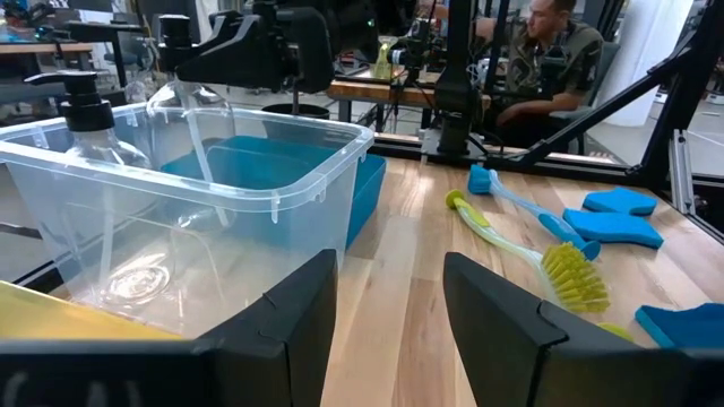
1. How far must I translate sideways so my jaws align with the yellow-green dish brush seen at (571, 283)? Reply in plain English.
181 mm right or so.
2. I need the approach-axis distance from the fingertips to the yellow-green dish brush seen at (571, 283). Reply in plain English.
198 mm in the pointing direction.
